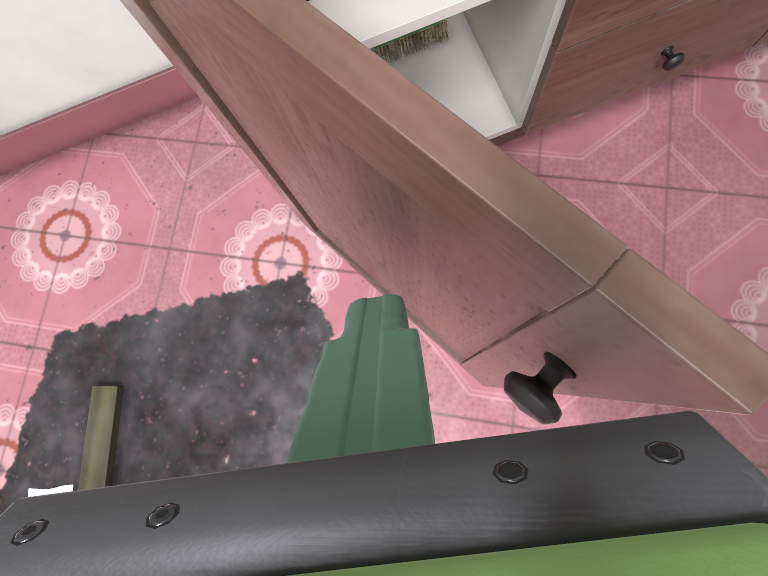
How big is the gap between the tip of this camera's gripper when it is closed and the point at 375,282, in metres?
0.63

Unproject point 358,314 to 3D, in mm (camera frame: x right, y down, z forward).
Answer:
(-9, 9, 164)

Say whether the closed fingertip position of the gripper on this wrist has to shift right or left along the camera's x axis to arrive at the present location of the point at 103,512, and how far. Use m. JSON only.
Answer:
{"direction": "left", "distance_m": 0.041}

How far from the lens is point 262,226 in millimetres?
995

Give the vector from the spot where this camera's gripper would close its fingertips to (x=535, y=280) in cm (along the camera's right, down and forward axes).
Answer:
(5.8, -1.7, -1.1)

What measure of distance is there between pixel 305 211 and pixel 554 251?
651 mm

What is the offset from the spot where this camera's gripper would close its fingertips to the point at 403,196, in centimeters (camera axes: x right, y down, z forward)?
(1.2, -6.3, 6.4)

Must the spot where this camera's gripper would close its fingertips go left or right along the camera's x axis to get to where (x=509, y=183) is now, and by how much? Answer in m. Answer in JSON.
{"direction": "right", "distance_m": 0.042}

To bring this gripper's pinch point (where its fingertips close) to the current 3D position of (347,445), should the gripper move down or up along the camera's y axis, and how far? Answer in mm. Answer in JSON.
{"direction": "down", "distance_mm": 18}

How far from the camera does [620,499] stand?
0.06 m

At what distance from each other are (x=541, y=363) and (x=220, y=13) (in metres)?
0.25

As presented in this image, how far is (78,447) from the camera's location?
94.3cm

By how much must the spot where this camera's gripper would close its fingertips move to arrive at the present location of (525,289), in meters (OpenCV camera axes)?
(0.060, -0.014, 0.007)

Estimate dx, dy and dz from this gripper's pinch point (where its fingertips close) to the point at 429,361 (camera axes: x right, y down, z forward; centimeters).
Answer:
(9.0, 12.8, 72.1)

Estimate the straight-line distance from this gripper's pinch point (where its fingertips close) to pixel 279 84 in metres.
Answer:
0.13

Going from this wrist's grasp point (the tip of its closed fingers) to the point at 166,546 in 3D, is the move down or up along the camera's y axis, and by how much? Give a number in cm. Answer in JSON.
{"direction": "down", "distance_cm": 2.0}

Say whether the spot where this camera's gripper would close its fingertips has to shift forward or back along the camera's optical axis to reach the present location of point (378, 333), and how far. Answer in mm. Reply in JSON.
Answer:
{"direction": "back", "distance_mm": 39}

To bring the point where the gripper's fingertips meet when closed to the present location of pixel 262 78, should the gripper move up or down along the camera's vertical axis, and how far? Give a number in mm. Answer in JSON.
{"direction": "up", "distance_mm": 136}

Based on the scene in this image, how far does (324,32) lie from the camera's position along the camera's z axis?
169 millimetres

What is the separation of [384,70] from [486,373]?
48.6 cm
